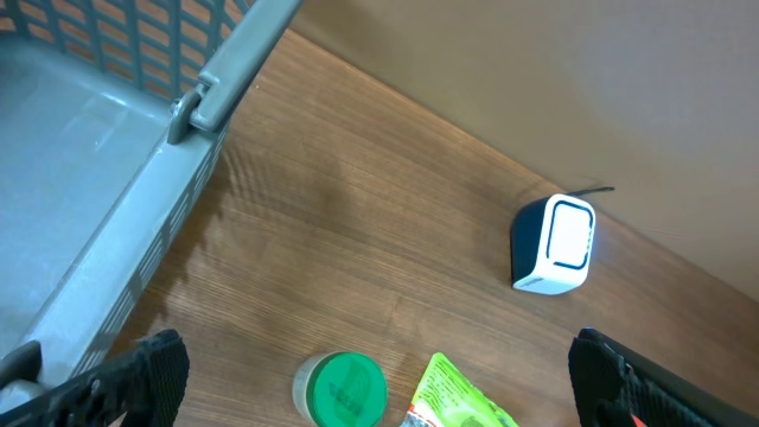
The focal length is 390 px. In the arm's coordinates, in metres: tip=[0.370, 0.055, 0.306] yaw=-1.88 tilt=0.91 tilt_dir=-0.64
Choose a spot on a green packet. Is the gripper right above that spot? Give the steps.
Green packet: at (448, 403)
Spot straight below the gripper: (248, 363)
Error right in the picture ≈ 0.210 m
Error up in the picture ≈ -0.038 m
Picture right, in the arm's axes = (cos(yaw), sin(yaw)) = (cos(-1.88), sin(-1.88)) = (-0.304, -0.953)
Picture up, in the arm's axes = (-sin(yaw), cos(yaw)) = (0.953, -0.304)
Move = error right * picture right + error up * picture up = 0.210 * (-0.304, -0.953) + (-0.038) * (0.953, -0.304) = (-0.100, -0.189) m
New position = tip + move = (0.370, 0.055) + (-0.100, -0.189) = (0.270, -0.134) m
Length of the move = sqrt((-0.100)^2 + (-0.189)^2) = 0.214 m
Lined up (within 0.02 m)? 0.214 >= 0.02, so no
